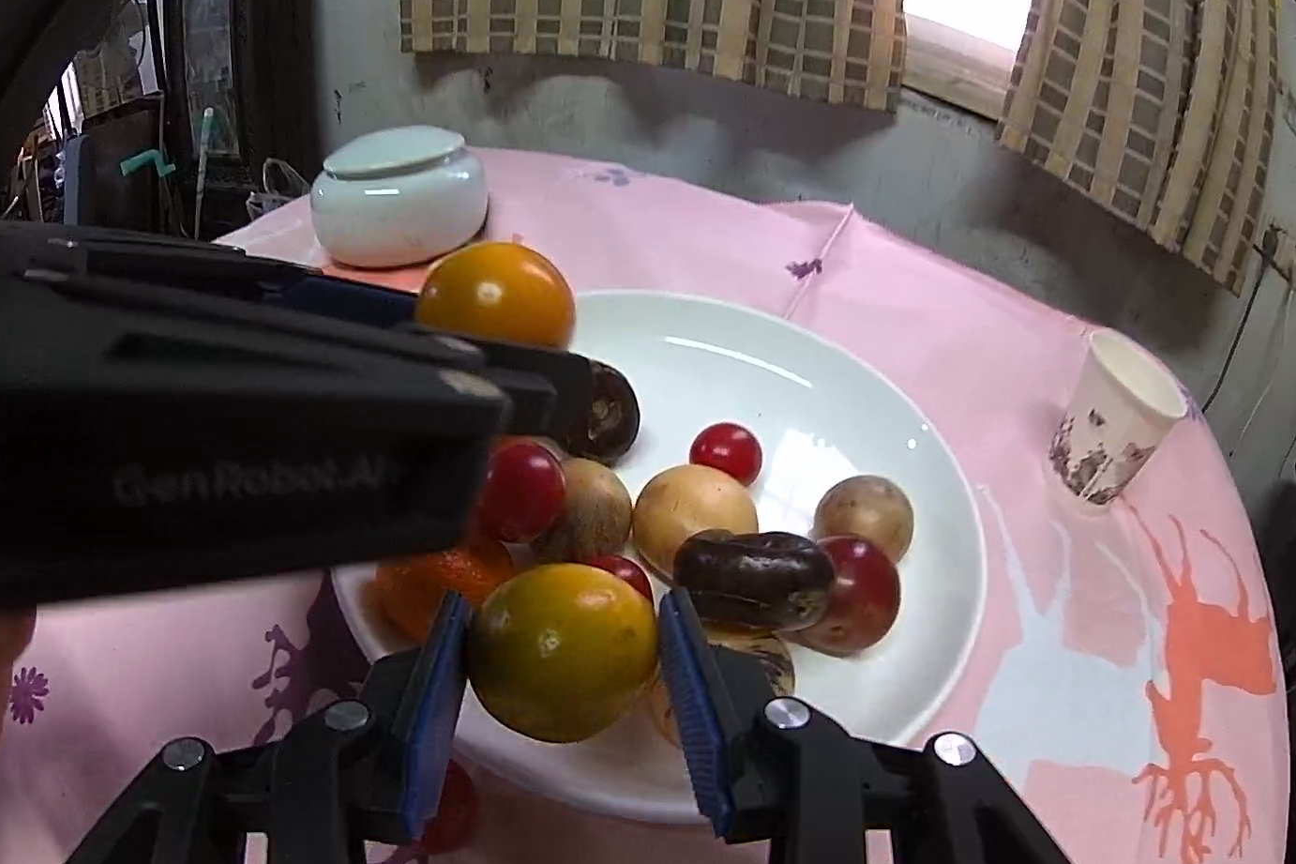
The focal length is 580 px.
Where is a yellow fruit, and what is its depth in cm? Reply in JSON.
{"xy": [564, 641], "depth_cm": 10.3}
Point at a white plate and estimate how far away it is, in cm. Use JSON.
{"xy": [823, 416], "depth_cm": 26.0}
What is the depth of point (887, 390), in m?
0.246
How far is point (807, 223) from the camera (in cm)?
44.3
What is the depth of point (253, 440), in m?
0.041
